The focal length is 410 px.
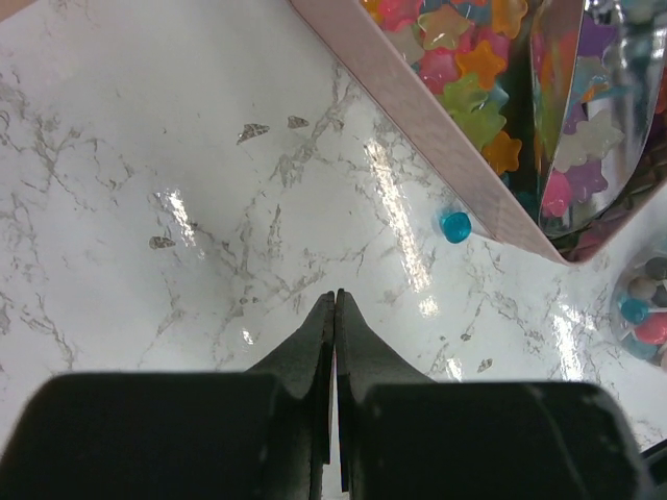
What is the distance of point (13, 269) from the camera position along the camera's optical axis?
0.17 m

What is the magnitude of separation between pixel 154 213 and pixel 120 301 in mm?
43

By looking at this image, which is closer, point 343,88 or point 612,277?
point 343,88

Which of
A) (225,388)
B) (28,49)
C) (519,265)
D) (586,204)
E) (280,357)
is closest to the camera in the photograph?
(225,388)

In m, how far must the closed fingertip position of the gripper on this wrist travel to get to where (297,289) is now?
0.05

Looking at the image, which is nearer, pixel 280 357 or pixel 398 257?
pixel 280 357

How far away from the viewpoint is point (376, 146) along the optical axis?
0.629 ft

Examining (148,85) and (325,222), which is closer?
(148,85)

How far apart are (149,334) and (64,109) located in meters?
0.10

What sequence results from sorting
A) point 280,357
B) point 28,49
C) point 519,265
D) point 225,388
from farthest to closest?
point 519,265 → point 28,49 → point 280,357 → point 225,388

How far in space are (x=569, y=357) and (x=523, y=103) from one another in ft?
0.54

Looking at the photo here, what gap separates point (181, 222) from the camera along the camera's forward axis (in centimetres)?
17.9

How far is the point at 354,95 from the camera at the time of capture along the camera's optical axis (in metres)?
0.18

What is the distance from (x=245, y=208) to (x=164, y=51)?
0.07 meters

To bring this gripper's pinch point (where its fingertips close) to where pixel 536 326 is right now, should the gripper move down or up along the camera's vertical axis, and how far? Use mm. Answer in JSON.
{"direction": "down", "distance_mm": 26}

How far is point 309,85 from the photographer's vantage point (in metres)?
0.18

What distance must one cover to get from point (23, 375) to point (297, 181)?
149 mm

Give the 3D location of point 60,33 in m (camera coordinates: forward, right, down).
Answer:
(0.151, -0.104, -0.082)

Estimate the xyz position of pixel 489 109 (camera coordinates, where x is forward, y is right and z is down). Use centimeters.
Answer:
(18.6, 6.9, -6.5)

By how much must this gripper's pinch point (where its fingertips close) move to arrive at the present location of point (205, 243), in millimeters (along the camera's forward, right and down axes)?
(35, -59, -22)

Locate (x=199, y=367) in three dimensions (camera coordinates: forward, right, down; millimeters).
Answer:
(198, -68, 56)

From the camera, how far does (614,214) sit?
0.18 m

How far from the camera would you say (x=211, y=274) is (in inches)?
7.40

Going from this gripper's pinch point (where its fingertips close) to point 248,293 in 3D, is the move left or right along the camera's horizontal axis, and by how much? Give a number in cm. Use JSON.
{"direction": "left", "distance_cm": 4.2}

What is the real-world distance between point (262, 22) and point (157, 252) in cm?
10.7

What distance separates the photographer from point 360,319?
0.11 meters

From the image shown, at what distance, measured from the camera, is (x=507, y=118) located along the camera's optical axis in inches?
7.44
